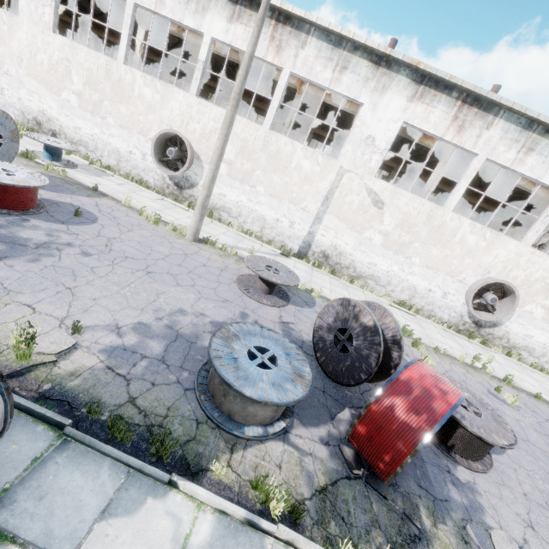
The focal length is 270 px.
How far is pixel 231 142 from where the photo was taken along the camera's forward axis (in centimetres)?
1419

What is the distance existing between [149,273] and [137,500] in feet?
18.7

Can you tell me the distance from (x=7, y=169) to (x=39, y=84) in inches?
441

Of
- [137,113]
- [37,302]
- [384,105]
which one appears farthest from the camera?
[137,113]

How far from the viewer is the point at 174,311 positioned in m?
6.77

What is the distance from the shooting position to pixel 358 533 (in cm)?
395

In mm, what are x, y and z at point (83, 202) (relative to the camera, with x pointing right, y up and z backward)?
(-7225, 2711, -10391)

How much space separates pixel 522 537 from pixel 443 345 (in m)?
8.23

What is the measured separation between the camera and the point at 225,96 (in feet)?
99.0

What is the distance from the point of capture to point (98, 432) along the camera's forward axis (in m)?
3.76

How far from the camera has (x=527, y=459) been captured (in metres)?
7.23

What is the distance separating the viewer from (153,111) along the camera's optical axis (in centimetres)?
1440

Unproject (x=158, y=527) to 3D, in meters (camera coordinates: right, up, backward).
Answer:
(-1.34, -2.90, -3.16)

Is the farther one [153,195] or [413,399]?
[153,195]

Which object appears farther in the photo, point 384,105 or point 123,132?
point 123,132

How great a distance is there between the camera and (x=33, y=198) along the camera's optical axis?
27.1 ft

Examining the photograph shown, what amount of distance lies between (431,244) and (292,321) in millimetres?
9588

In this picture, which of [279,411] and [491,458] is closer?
[279,411]

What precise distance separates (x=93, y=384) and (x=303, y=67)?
14631 millimetres

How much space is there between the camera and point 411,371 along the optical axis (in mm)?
4594

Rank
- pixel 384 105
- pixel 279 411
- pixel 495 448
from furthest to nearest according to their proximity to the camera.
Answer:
pixel 384 105 > pixel 495 448 > pixel 279 411

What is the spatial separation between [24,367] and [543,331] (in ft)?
67.4

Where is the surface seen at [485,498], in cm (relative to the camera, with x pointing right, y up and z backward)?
(422, -448, -548)
